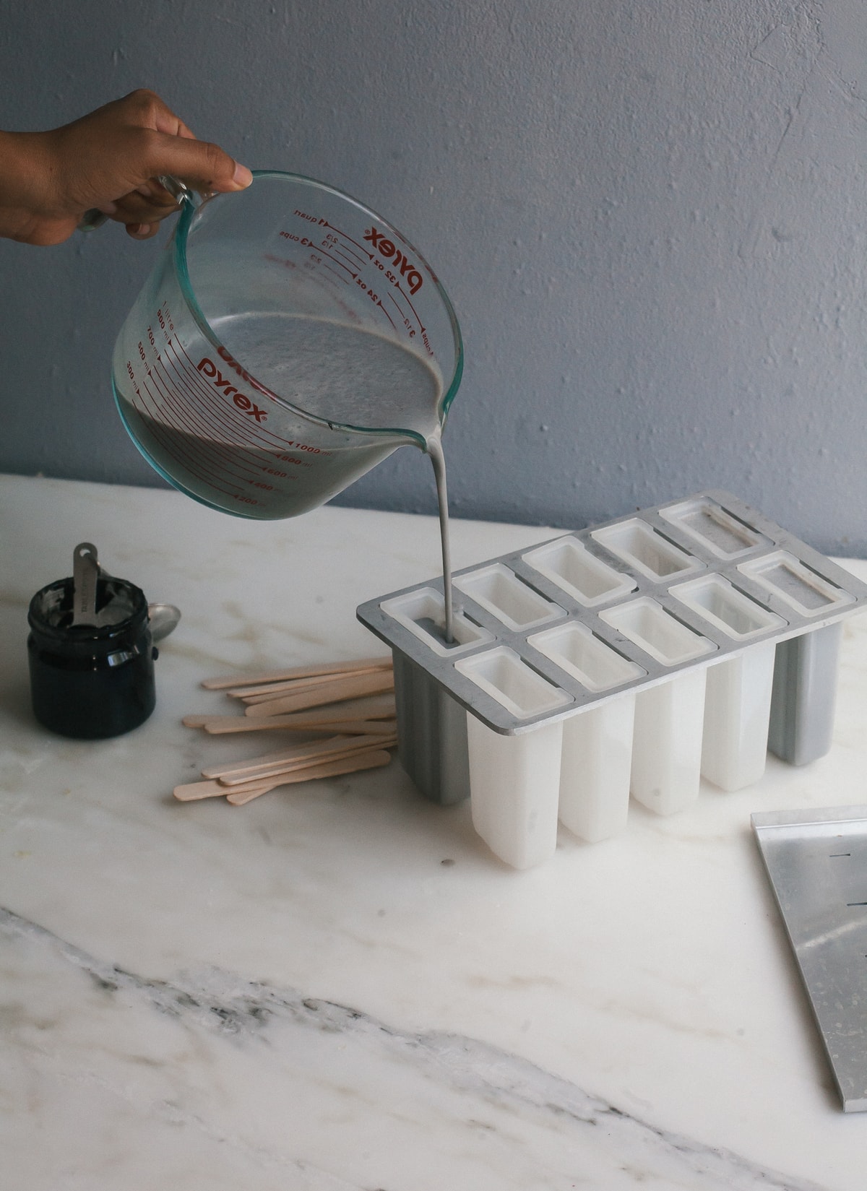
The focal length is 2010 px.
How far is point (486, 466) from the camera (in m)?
1.226
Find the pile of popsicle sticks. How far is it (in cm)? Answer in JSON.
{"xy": [308, 715], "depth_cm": 103.3}
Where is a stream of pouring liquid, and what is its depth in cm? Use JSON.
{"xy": [443, 530], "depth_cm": 91.8}
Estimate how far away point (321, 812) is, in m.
0.977
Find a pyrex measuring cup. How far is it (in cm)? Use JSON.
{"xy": [282, 348], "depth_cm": 88.7}
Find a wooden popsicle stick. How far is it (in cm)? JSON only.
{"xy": [300, 719], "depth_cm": 102.7}
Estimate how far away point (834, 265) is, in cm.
111.6
